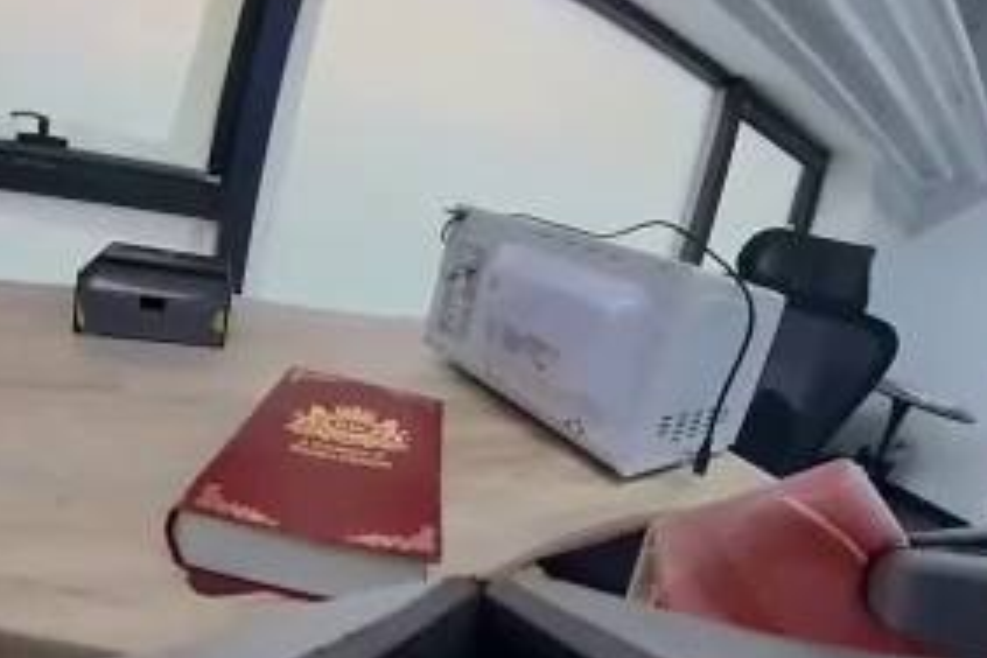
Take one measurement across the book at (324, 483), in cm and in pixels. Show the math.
Actual size: about 17.8 cm
Endpoints: (195, 480), (440, 486)
Size in the image = sqrt((440 - 195)^2 + (486 - 480)^2) = 245 px
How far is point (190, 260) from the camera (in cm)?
80.1
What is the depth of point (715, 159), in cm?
200.8
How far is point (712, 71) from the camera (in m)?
1.877
